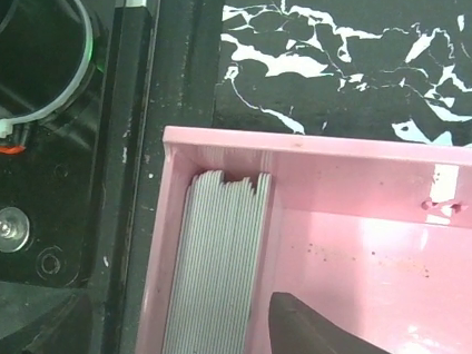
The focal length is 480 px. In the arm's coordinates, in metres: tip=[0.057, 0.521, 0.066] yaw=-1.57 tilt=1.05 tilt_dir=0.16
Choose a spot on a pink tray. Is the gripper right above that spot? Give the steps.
Pink tray: at (468, 252)
Where the gripper would land: (160, 297)
Offset right in the image ≈ 0.098 m
Offset up in the image ≈ 0.016 m
Image right, in the arm's axes = (cos(yaw), sin(yaw)) = (cos(-1.57), sin(-1.57)) = (0.001, -1.000)
Image up, in the arm's axes = (-sin(yaw), cos(yaw)) = (1.000, 0.001)
Move = offset right × image right + offset up × image up = 0.098 × (0.001, -1.000) + 0.016 × (1.000, 0.001) = (0.016, -0.098) m
Target = tip + move = (0.057, 0.521) + (0.016, -0.098) = (0.073, 0.423) m
Length of the move = √(0.016² + (-0.098)²) = 0.099 m
Lined up (within 0.02 m)? 0.099 ≥ 0.02, so no
